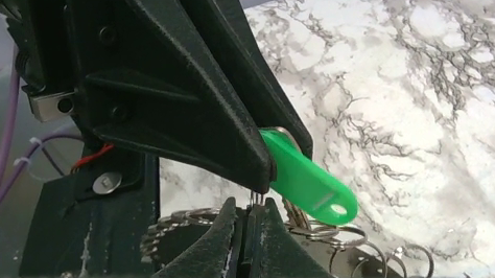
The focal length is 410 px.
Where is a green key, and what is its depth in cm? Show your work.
Position in the image: (313, 181)
Edges: (284, 198), (316, 164)
Apparent span = √((316 - 284)² + (198 - 164)²) = 47 px
Actual span ≈ 1.7 cm
Depth = focal length × actual span / apparent span = 410 × 1.7 / 47 = 14.8 cm
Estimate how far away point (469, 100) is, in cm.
39.0
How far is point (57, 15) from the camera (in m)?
0.149
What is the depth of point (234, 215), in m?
0.122
